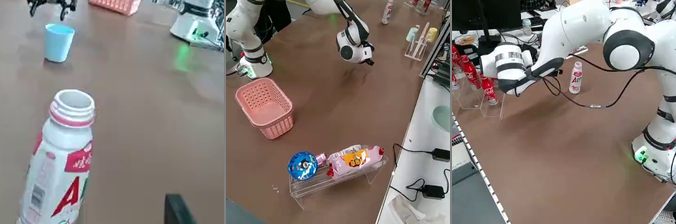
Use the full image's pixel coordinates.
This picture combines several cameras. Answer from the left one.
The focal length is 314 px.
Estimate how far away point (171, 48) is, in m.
1.17
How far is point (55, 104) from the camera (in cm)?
27.7
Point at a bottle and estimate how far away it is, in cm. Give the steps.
Location: (59, 177)
Edge pixels: (28, 168), (87, 183)
Size in the image = √((87 − 28)² + (183 − 168)²) = 61 px
Real size ≈ 5.9 cm
Depth = focal length × real size / size in the image = 314 × 5.9 / 61 = 30.4 cm
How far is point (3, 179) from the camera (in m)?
0.44
